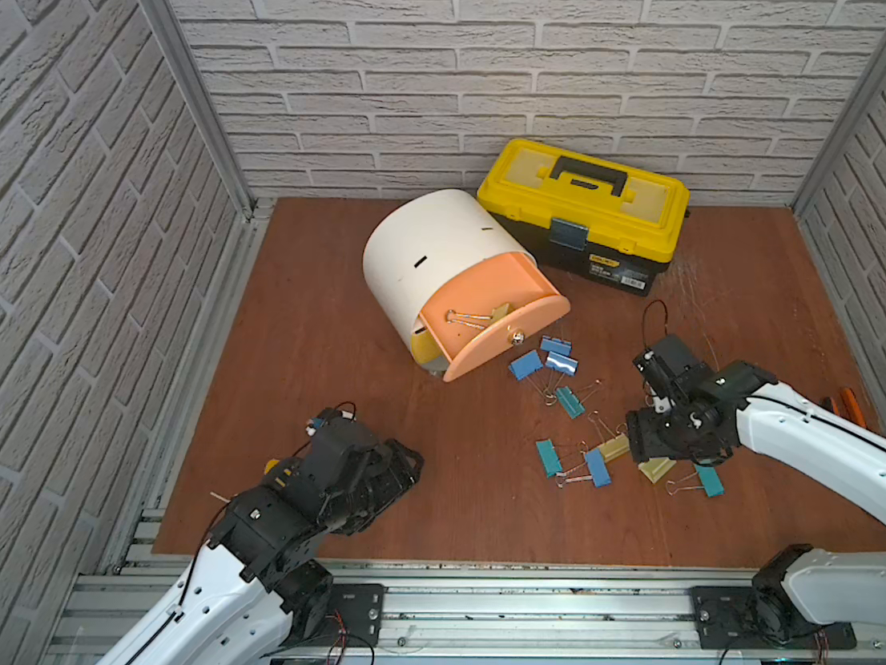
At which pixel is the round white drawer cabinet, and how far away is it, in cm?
(423, 238), 89.6 cm
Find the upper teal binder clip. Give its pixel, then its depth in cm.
(569, 401), 94.0 cm
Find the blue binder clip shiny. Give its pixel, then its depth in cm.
(564, 364), 97.9 cm
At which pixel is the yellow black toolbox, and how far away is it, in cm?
(618, 227), 97.8 cm
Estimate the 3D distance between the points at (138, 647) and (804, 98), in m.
1.217
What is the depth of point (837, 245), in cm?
115.0
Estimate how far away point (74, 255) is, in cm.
75.6
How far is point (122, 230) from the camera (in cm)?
85.6
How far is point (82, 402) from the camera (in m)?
0.778
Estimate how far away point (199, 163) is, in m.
1.086
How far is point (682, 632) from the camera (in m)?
0.746
